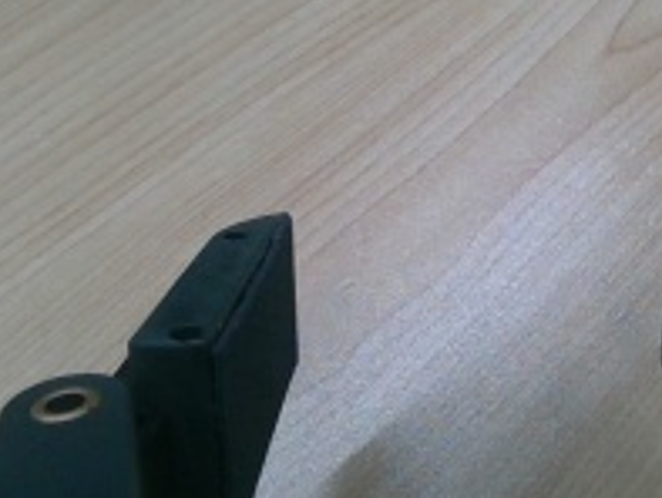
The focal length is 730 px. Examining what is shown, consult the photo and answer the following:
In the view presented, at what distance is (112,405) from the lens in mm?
68

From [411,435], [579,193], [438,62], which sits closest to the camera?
[411,435]

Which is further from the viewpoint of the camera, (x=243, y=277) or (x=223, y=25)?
(x=223, y=25)

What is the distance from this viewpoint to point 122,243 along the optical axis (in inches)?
6.18

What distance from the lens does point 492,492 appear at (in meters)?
0.11

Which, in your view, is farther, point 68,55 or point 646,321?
point 68,55

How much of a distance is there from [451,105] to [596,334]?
65 millimetres

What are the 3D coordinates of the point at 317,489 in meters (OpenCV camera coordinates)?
(-0.002, 0.038, 0.118)

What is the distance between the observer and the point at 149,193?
0.16 meters

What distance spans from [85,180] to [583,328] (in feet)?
0.37

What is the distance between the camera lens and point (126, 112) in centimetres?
18.1

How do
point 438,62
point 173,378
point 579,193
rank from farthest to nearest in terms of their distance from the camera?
point 438,62 > point 579,193 > point 173,378

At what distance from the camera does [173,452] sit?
74 millimetres

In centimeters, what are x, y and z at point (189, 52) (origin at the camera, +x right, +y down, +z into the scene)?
(-3.6, -5.1, 19.2)

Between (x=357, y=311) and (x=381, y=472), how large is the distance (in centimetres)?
3.1

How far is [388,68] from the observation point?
0.572 ft

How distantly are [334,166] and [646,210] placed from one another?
0.215 ft

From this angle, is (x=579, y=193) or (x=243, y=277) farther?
(x=579, y=193)

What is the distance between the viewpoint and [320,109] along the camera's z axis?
6.69 inches

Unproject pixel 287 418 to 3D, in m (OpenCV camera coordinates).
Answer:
(-0.007, 0.029, 0.126)

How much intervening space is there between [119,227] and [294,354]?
0.184ft

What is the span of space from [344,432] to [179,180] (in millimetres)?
72

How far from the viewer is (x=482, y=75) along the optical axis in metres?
0.17
